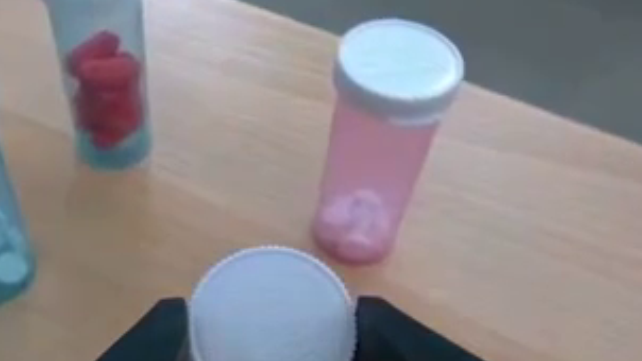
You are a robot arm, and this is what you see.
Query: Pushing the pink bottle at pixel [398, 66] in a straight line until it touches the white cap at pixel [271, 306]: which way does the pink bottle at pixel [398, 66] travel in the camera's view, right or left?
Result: left
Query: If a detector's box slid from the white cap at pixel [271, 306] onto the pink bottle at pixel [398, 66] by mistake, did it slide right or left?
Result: right
